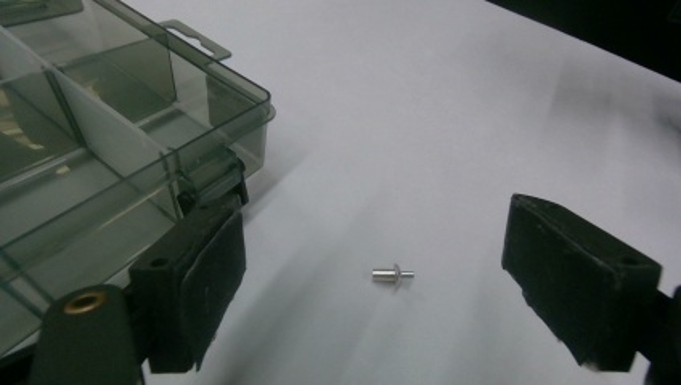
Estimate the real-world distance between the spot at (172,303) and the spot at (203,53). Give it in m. 0.127 m
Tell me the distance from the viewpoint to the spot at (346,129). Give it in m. 0.202 m
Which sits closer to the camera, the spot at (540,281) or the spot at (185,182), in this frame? the spot at (540,281)
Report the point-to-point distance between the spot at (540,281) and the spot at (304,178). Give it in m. 0.114 m
